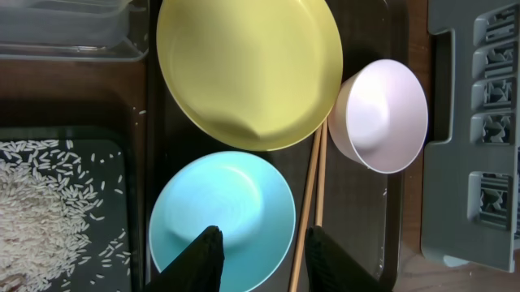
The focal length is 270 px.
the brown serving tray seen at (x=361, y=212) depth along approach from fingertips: 18.6 cm
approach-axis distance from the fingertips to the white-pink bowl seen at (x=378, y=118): 23.6 cm
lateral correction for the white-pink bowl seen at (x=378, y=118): right: 14.3 cm
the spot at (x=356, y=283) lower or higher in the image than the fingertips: lower
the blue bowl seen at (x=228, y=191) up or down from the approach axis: down
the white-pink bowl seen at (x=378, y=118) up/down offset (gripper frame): down: 3.9 cm
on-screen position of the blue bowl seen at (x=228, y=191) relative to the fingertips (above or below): above
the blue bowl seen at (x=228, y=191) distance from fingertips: 16.0 cm
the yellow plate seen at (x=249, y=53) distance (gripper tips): 20.7 cm
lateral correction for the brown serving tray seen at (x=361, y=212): right
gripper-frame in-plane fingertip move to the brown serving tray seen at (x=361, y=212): right: 12.4 cm, down: 14.4 cm
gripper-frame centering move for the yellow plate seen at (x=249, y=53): left: 1.2 cm, up: 4.1 cm
